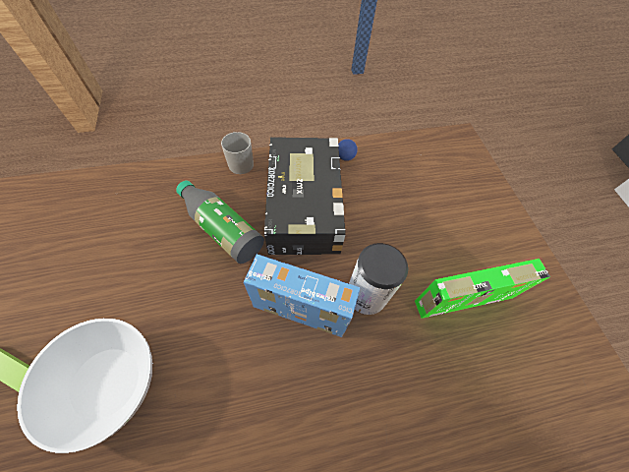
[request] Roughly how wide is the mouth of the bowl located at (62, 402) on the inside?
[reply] 0.14 m
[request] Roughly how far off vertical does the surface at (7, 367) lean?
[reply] 90 degrees
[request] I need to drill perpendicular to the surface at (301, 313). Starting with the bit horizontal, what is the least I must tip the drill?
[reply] 0 degrees
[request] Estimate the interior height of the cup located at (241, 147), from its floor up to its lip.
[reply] 0.05 m
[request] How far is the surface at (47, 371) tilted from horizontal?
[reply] 59 degrees
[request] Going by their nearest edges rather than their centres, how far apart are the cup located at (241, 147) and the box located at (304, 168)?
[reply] 0.04 m
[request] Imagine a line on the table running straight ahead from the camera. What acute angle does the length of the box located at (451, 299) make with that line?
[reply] 73 degrees
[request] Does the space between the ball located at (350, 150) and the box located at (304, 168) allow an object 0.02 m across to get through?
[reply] no
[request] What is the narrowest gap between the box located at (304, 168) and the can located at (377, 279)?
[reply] 0.05 m
